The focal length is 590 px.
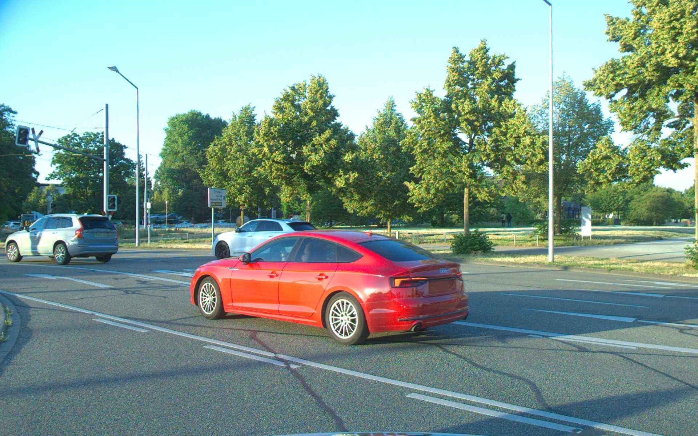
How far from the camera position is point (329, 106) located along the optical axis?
33384 mm

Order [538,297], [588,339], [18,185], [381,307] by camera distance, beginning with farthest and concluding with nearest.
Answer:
[18,185] > [538,297] > [588,339] > [381,307]

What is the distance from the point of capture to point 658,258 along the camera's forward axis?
2334 centimetres

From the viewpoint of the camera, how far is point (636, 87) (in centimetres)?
2042

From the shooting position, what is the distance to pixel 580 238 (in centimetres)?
3351

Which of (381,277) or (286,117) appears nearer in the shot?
(381,277)

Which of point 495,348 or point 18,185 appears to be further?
point 18,185

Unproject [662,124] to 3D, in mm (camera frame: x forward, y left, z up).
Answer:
(20474, -10747, 2992)

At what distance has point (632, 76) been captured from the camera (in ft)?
65.7

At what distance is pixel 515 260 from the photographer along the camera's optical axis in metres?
22.8

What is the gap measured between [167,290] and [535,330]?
818 cm

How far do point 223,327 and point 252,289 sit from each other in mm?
680

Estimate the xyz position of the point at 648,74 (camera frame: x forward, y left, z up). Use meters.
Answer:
(18.25, -9.14, 4.16)

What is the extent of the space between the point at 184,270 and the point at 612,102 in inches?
638

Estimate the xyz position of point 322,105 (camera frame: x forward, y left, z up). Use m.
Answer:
(32.58, 1.81, 5.74)

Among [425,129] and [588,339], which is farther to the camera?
[425,129]

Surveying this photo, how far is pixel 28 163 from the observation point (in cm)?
5829

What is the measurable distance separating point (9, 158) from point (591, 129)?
51.8m

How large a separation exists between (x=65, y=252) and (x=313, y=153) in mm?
14003

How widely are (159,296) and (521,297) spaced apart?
7519mm

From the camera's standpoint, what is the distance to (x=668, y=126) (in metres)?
20.4

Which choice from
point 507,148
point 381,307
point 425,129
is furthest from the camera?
point 507,148

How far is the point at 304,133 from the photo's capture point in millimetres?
34889
